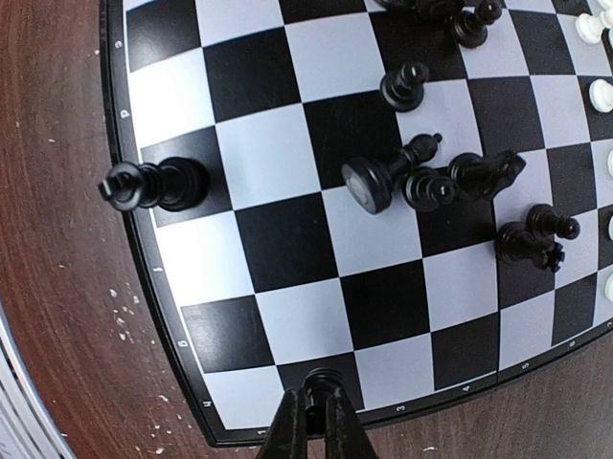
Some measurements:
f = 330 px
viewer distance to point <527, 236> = 10.2cm.
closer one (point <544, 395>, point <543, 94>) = Point <543, 94>.
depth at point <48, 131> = 12.4cm.
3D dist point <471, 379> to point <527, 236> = 6.9cm.
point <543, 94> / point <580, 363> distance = 16.3cm.
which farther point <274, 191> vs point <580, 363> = Point <580, 363>.
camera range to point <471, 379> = 12.4cm.
